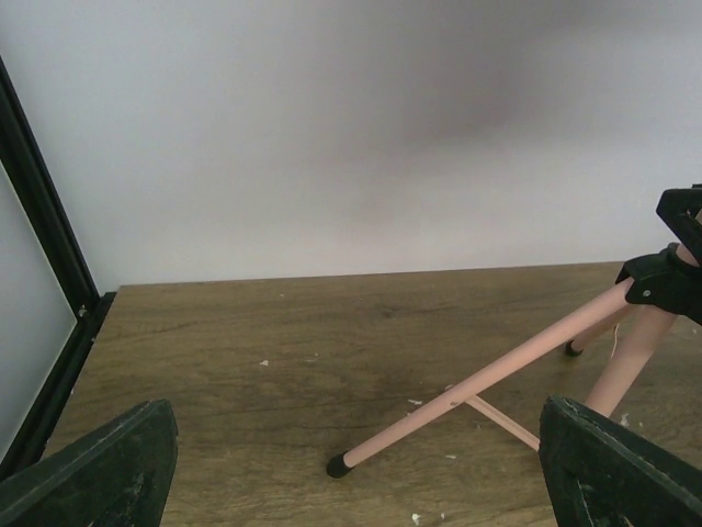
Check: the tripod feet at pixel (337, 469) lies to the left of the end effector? yes
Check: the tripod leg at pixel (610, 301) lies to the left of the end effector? no
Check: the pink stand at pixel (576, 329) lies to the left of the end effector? no
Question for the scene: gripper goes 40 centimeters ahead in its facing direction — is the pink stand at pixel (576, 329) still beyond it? no
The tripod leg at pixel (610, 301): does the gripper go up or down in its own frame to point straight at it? Move the gripper down.
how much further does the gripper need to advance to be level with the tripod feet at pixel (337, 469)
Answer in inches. 8.5 inches from the fingertips.
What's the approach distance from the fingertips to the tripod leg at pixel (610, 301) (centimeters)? Still 15.7 centimeters.
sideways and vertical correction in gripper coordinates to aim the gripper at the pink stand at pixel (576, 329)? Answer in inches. Move 5.6 inches right and 3.2 inches down.
